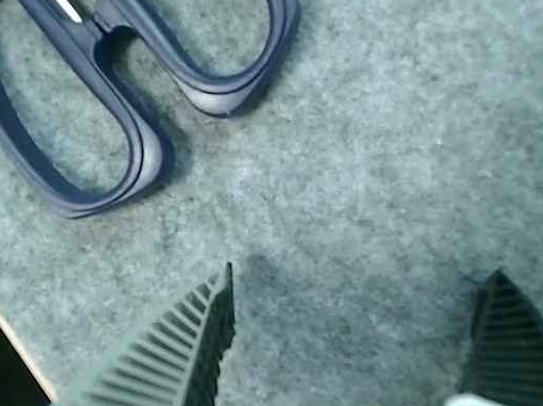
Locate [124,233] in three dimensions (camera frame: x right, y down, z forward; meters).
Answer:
(-0.038, 0.008, 0.124)

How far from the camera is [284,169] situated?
115 millimetres

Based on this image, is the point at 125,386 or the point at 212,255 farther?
the point at 212,255

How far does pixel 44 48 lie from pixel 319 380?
0.110m

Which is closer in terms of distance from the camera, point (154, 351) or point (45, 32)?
point (154, 351)

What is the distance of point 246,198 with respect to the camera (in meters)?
0.118

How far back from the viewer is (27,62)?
121mm

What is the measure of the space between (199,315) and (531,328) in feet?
0.218

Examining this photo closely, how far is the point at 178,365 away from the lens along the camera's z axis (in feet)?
0.282

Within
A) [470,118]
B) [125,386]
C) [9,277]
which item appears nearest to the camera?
[125,386]

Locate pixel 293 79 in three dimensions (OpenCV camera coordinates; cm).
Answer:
(0.5, -2.9, 11.2)

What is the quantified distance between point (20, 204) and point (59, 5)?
0.052m

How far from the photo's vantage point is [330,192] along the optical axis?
11.5 cm

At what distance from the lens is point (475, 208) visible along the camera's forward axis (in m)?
0.111

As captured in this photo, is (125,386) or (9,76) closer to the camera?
(125,386)

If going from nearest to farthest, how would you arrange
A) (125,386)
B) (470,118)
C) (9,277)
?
(125,386) < (470,118) < (9,277)

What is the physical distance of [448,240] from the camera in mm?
113

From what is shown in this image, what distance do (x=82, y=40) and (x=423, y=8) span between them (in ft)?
0.256

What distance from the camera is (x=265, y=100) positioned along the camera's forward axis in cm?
11.3

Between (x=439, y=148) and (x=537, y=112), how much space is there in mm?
23

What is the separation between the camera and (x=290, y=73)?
112 mm

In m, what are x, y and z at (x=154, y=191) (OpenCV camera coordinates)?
(-0.030, -0.003, 0.121)

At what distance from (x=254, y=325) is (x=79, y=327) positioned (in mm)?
48
